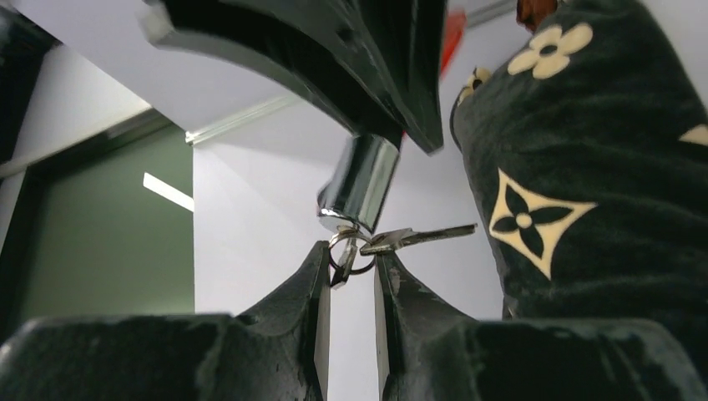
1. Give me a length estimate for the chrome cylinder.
4.2 cm
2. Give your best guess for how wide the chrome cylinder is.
2.3 cm
